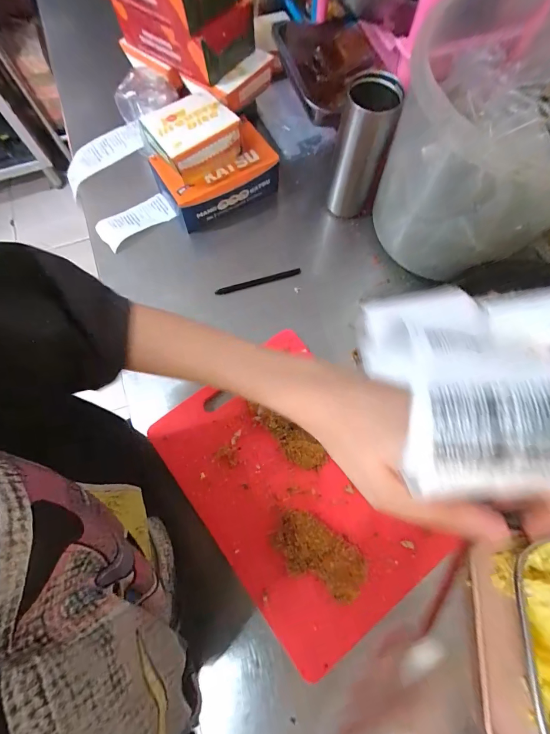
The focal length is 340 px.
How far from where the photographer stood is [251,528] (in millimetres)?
415

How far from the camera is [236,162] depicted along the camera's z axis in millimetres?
532

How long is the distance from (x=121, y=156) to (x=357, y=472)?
69.8 cm

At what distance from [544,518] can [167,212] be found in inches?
24.07

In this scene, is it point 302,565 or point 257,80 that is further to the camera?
point 257,80

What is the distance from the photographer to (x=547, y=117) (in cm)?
35.5

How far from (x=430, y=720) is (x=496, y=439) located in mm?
223

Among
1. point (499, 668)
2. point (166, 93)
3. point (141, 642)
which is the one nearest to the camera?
point (141, 642)

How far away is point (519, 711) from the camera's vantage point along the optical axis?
1.184 feet

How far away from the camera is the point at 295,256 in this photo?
66.3 cm

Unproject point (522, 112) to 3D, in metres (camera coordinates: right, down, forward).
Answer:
(0.260, -0.268, 0.358)

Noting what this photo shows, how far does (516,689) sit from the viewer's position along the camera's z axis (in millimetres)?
369

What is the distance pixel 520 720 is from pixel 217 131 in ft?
2.558

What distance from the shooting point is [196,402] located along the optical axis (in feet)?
1.510

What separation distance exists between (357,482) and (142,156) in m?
0.683

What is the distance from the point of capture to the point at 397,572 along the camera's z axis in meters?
0.395

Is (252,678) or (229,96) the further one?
(229,96)

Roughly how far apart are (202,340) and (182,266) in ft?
1.360

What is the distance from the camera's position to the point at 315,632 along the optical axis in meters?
0.378

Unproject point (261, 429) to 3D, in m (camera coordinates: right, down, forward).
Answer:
(-0.018, 0.082, 0.446)

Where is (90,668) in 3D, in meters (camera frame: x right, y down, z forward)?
(-0.093, 0.152, 0.172)

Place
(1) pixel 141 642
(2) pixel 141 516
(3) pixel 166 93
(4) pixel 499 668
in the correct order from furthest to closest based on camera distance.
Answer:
(3) pixel 166 93 > (4) pixel 499 668 > (2) pixel 141 516 > (1) pixel 141 642

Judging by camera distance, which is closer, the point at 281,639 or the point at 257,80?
the point at 281,639
